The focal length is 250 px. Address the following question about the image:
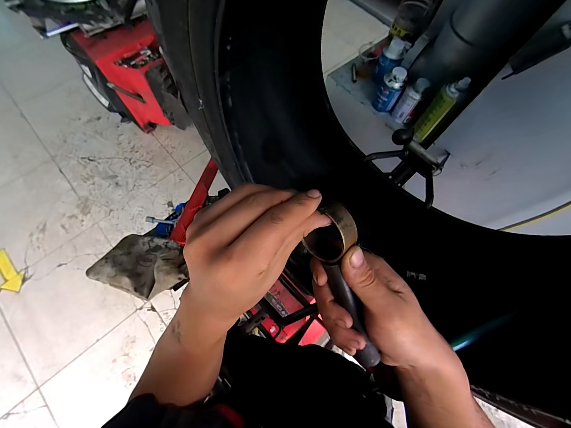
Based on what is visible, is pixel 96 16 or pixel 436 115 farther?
pixel 96 16

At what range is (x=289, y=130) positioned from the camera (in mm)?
551

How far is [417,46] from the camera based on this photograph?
26.24 inches

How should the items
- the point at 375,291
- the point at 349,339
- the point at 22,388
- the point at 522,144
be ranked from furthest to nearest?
the point at 22,388
the point at 522,144
the point at 349,339
the point at 375,291

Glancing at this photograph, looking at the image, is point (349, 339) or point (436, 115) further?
point (436, 115)

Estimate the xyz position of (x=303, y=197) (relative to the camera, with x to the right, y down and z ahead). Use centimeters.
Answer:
(1.3, -1.1, 17.2)

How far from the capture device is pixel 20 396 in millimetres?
1207

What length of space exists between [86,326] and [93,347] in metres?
0.141

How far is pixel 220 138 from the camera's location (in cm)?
37.0

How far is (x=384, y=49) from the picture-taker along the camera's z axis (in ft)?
2.301

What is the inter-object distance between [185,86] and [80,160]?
6.140 ft

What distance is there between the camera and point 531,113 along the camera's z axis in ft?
1.528

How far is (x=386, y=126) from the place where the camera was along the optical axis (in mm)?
724

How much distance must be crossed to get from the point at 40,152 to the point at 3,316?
104.3 centimetres

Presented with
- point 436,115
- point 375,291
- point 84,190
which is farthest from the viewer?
point 84,190

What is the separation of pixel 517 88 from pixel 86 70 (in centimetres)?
199.5

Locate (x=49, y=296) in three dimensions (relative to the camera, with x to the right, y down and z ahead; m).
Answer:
(-1.300, 0.456, 1.372)

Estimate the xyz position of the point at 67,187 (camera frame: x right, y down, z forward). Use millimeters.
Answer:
(-1420, -171, 1623)

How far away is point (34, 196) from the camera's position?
1.584 m

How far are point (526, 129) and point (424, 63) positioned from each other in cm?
30.6

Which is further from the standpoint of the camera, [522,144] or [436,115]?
[436,115]

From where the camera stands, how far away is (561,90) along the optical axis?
42.6 cm

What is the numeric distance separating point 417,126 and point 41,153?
2260mm
